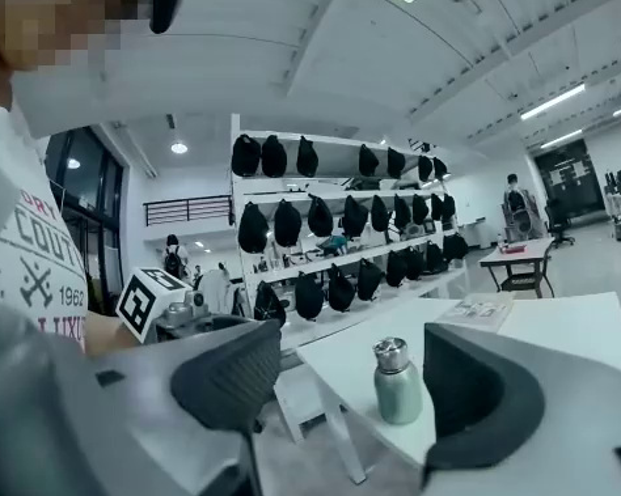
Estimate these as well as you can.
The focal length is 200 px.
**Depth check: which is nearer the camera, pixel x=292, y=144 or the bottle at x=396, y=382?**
bottle at x=396, y=382

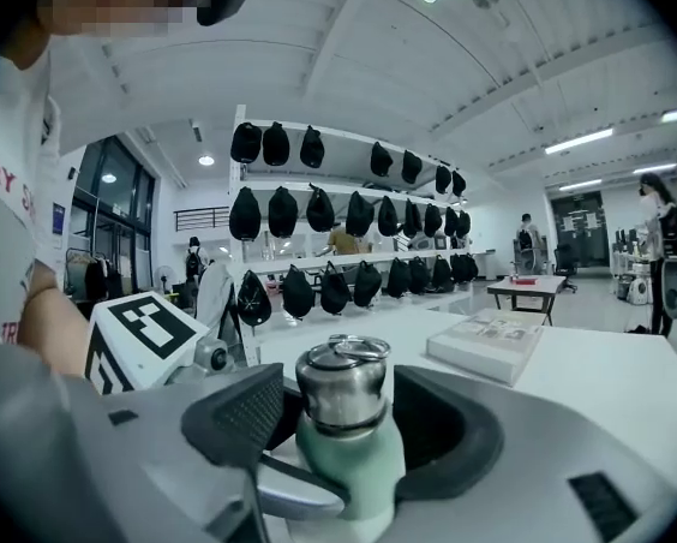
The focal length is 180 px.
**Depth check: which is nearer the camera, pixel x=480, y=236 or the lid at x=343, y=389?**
lid at x=343, y=389

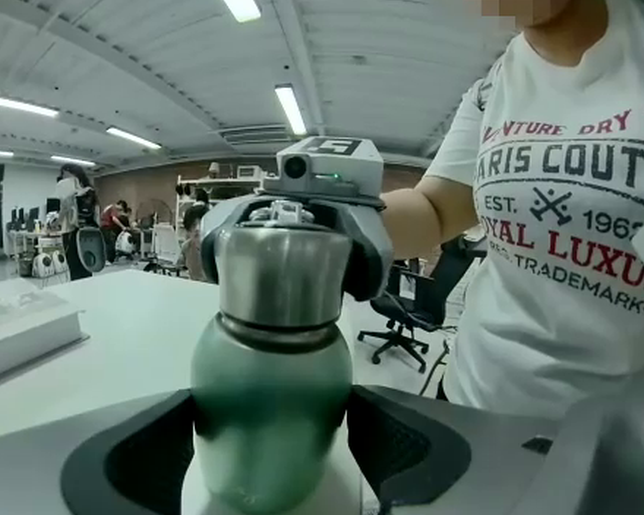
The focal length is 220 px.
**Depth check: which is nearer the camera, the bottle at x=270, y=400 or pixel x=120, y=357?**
bottle at x=270, y=400

